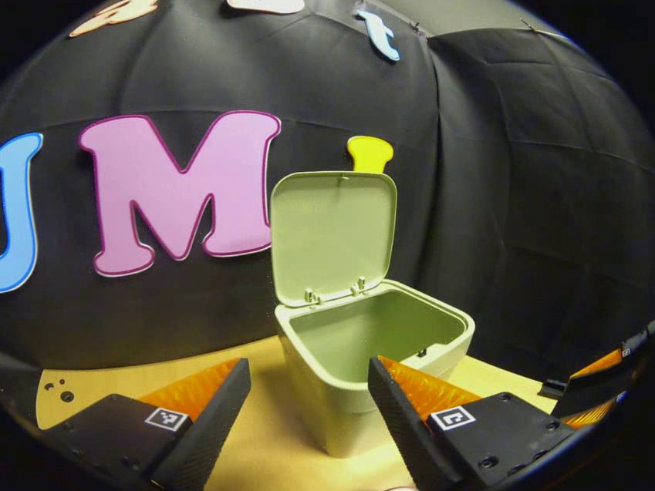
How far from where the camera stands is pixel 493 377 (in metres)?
0.39

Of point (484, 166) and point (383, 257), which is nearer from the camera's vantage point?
point (383, 257)

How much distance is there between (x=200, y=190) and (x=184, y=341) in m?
0.37

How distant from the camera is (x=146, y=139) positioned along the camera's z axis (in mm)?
272

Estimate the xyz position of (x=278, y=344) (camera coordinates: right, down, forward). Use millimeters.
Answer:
(-122, 289, 575)

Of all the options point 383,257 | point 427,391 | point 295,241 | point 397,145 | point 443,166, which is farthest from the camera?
point 443,166

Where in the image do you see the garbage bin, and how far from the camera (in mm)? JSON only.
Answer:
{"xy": [349, 408], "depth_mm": 181}

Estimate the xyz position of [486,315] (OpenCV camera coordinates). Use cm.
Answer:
(61.1, 29.1, 76.1)

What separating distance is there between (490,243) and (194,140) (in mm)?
901

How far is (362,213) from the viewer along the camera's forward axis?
0.34 meters

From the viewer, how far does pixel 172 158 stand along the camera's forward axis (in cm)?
30.9

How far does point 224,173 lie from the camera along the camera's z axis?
368mm

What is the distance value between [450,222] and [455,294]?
306 mm

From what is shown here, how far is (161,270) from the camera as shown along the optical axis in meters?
0.36

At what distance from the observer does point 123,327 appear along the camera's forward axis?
338 mm

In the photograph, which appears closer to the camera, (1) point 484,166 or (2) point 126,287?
(2) point 126,287

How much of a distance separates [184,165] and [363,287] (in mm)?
360

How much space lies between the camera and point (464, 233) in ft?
2.54
